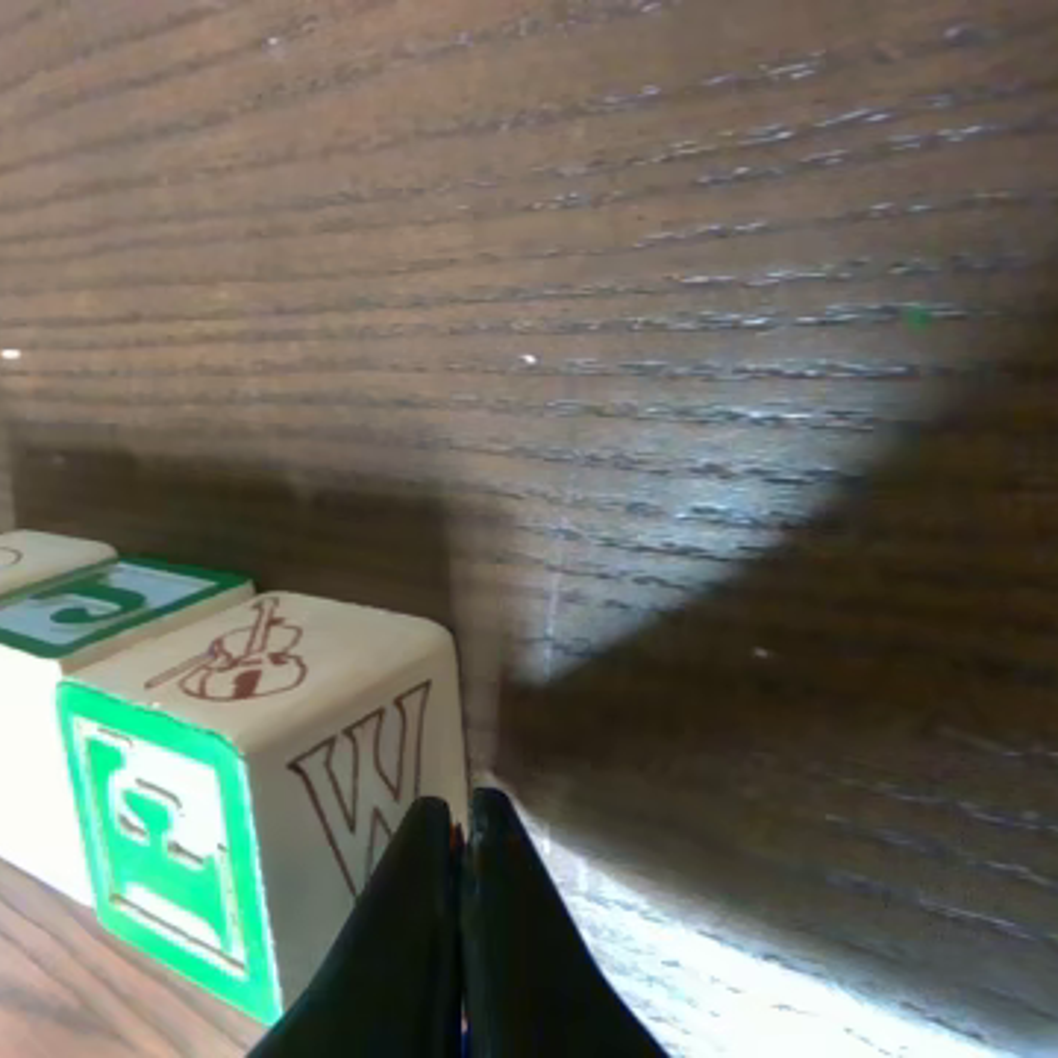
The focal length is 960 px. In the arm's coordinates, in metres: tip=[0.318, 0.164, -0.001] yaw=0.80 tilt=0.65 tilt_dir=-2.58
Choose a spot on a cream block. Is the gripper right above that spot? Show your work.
Cream block: pixel (13, 771)
Spot straight below the gripper: (439, 875)
Error right in the picture ≈ -0.042 m
Error up in the picture ≈ 0.007 m
Picture right, in the arm's axes = (cos(yaw), sin(yaw)) = (cos(0.80), sin(0.80)) = (0.697, 0.717)
Picture up, in the arm's axes = (-sin(yaw), cos(yaw)) = (-0.717, 0.697)
Move = error right × picture right + error up × picture up = -0.042 × (0.697, 0.717) + 0.007 × (-0.717, 0.697) = (-0.034, -0.025) m
Goal = tip + move = (0.318, 0.164) + (-0.034, -0.025) = (0.284, 0.139) m
Length of the move = √((-0.034)² + (-0.025)²) = 0.042 m
Lined up (within 0.02 m)? 0.042 ≥ 0.02, so no
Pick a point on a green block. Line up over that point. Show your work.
Green block: pixel (171, 824)
Spot straight below the gripper: (439, 875)
Error right in the picture ≈ -0.015 m
Error up in the picture ≈ 0.011 m
Picture right, in the arm's axes = (cos(yaw), sin(yaw)) = (cos(0.80), sin(0.80)) = (0.697, 0.717)
Picture up, in the arm's axes = (-sin(yaw), cos(yaw)) = (-0.717, 0.697)
Move = error right × picture right + error up × picture up = -0.015 × (0.697, 0.717) + 0.011 × (-0.717, 0.697) = (-0.018, -0.003) m
Goal = tip + move = (0.318, 0.164) + (-0.018, -0.003) = (0.300, 0.161) m
Length of the move = √((-0.018)² + (-0.003)²) = 0.018 m
Lined up already (within 0.02 m)? 0.018 < 0.02, so yes
